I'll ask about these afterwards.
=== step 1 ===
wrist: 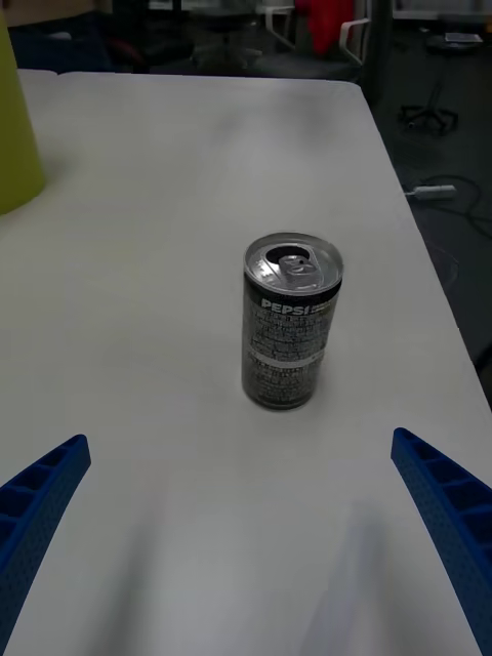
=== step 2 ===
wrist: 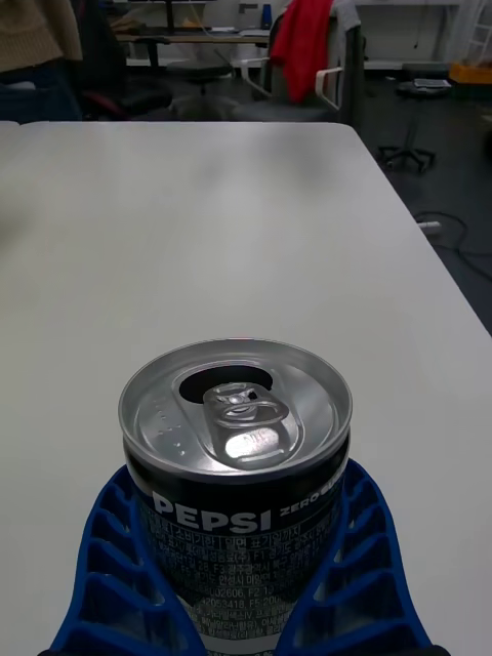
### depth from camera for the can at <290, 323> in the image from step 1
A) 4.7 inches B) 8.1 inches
B

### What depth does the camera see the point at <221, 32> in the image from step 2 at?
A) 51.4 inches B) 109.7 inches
B

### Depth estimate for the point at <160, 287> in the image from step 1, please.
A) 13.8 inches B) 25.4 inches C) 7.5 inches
A

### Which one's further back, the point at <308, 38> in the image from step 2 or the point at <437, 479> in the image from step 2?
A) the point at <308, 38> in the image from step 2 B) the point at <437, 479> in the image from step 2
A

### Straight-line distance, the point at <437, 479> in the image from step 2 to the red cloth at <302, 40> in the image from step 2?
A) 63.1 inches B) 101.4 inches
B

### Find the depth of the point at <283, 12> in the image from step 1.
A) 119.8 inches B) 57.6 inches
A

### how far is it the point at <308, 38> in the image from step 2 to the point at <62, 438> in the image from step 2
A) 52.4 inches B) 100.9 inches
B

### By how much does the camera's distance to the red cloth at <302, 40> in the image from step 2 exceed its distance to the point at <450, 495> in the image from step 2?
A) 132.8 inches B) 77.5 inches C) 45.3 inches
B

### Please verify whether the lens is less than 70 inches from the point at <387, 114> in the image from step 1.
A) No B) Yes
A

